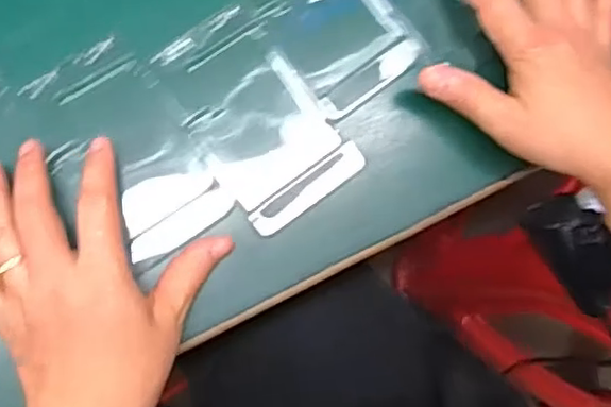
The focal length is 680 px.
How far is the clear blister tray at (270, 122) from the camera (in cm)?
40.7
